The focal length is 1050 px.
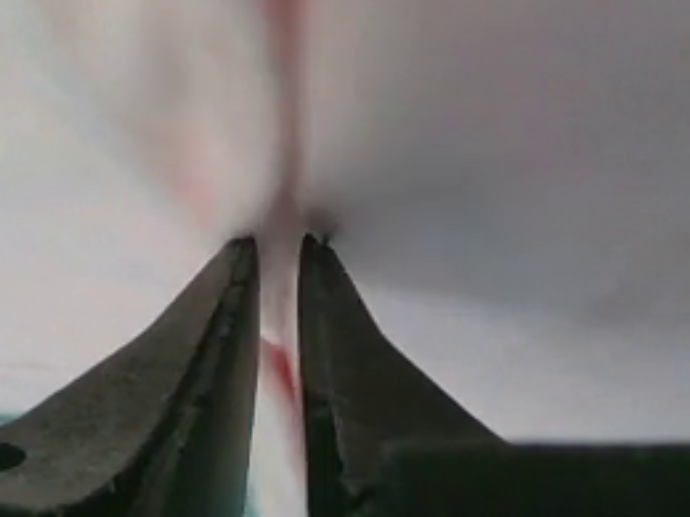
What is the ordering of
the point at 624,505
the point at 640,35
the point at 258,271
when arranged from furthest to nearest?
the point at 258,271
the point at 640,35
the point at 624,505

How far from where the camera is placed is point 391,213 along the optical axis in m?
0.15

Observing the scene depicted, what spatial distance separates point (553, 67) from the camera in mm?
116

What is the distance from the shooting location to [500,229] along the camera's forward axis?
0.14 m

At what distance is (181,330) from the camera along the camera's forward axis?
0.11m

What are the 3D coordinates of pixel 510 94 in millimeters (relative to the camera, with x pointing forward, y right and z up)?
(122, 19, 19)

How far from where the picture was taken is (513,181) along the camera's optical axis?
135 mm

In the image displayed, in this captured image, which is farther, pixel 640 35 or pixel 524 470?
pixel 640 35

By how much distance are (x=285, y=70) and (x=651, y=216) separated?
50mm

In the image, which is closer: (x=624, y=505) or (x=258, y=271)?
(x=624, y=505)

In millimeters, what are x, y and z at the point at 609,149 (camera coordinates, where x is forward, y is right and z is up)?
(126, 32, 13)

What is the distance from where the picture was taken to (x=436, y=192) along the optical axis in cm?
14.1

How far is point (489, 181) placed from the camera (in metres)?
0.14

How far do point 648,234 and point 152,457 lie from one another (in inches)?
3.04

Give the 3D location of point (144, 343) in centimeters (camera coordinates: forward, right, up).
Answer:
(10.7, -2.0, -0.8)

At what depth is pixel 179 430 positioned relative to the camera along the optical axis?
96 millimetres

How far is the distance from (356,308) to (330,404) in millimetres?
27

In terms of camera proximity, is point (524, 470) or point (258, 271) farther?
point (258, 271)

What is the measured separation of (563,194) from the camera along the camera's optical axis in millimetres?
135

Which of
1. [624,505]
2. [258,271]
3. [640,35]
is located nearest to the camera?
[624,505]

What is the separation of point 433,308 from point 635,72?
2.43 inches

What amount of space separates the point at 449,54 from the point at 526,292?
0.161 feet

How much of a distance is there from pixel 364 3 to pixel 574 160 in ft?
0.11
